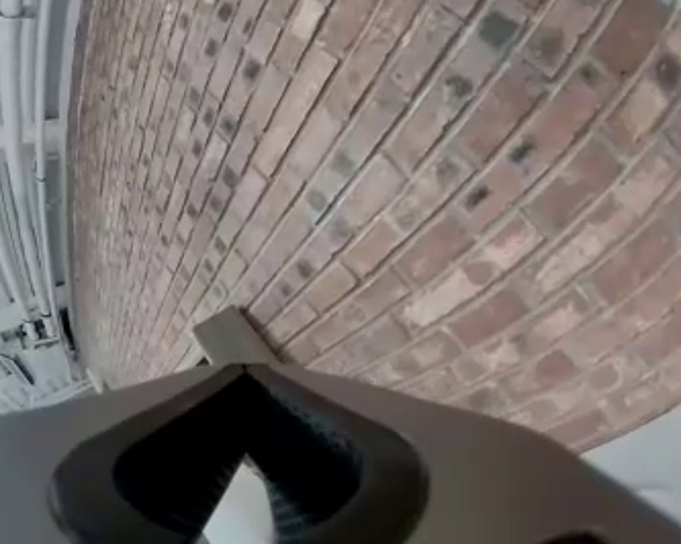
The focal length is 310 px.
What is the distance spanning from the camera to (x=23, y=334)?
7.310ft

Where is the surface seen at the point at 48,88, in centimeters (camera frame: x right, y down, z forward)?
(-116.8, -73.6, 75.6)

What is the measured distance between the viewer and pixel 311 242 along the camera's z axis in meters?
0.514

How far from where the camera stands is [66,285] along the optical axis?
1966 mm

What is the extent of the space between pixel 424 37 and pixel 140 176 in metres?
0.789

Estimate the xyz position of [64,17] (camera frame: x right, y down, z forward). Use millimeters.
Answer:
(-931, -902, 577)

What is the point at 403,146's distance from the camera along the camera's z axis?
0.386m

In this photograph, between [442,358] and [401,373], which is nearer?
[442,358]

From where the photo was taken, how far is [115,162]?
78.2 cm

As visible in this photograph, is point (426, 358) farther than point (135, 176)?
No

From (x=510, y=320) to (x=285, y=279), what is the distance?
36.6cm

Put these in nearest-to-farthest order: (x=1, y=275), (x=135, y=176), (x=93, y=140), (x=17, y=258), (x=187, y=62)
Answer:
(x=187, y=62)
(x=135, y=176)
(x=93, y=140)
(x=17, y=258)
(x=1, y=275)

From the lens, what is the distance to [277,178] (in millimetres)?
499

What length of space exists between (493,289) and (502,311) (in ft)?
0.109

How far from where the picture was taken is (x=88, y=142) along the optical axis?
85.3 cm

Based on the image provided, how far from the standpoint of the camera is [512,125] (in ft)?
1.053

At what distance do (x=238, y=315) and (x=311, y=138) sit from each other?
1.352 feet

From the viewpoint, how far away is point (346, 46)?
35.7cm

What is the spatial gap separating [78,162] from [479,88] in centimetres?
147.8

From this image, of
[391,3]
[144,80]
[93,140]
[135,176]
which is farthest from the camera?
[93,140]

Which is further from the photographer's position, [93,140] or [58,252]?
[58,252]

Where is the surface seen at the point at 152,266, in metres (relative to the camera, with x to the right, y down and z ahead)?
(-0.587, 0.000, 0.867)

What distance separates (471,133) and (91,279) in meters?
1.867
